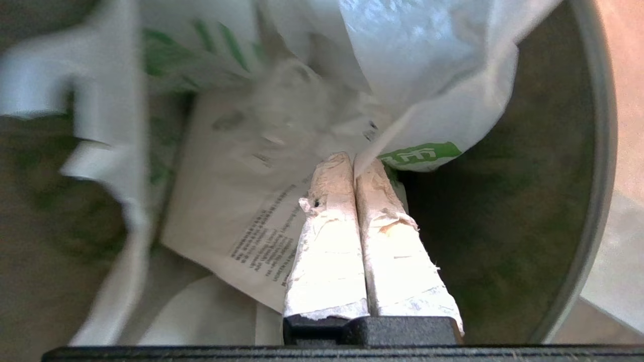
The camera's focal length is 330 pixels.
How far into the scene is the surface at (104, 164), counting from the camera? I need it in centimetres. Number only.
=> 10.7
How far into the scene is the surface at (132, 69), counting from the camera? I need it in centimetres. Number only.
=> 10.4
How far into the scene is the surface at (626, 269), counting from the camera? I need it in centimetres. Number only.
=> 49.0
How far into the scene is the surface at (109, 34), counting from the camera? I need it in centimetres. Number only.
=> 10.0
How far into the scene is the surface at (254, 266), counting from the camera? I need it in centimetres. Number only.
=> 18.3
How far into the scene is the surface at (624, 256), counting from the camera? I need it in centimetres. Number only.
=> 48.5
